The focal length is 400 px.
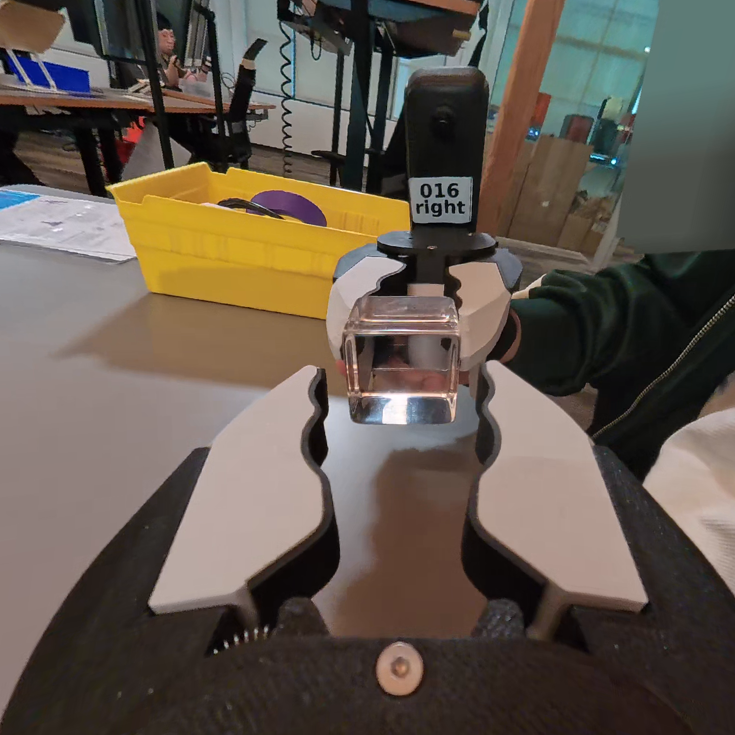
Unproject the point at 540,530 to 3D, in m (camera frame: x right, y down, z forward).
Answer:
(0.031, 0.030, 0.067)

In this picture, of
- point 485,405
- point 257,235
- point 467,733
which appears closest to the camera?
point 467,733

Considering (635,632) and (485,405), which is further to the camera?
(485,405)

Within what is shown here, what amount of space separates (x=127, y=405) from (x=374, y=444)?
0.181 meters

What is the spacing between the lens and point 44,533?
0.214 metres

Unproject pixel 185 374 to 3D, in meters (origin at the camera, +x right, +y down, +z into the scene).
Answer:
(-0.147, 0.009, 0.343)

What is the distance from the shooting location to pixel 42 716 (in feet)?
0.164

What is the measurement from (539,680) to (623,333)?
0.370 meters

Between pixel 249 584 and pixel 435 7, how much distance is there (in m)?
1.818

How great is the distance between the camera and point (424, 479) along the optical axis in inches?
10.60

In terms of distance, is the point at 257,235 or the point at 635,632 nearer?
the point at 635,632

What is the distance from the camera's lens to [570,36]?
15.186 feet

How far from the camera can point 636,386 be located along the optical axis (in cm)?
34.6

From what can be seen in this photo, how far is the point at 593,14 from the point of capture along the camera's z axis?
178.06 inches

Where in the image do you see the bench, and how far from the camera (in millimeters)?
[63, 387], 314 millimeters

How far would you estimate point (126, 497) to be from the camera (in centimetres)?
23.6

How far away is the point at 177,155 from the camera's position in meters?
2.968

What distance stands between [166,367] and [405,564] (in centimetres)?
25.7
